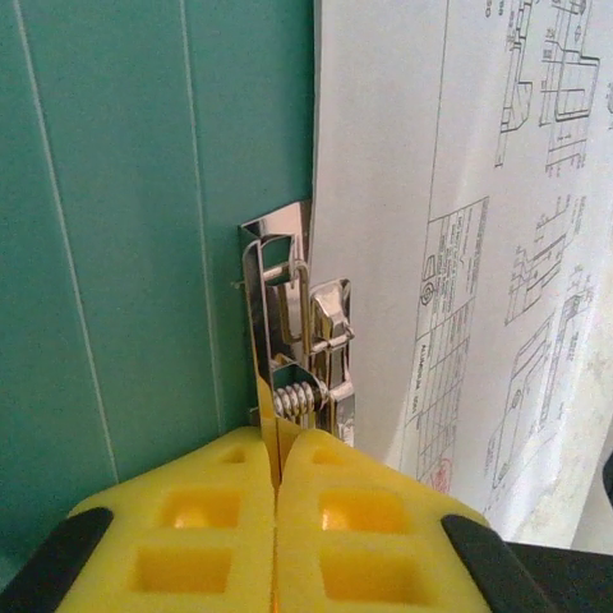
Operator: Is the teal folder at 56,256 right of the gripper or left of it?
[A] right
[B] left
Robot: [B] left
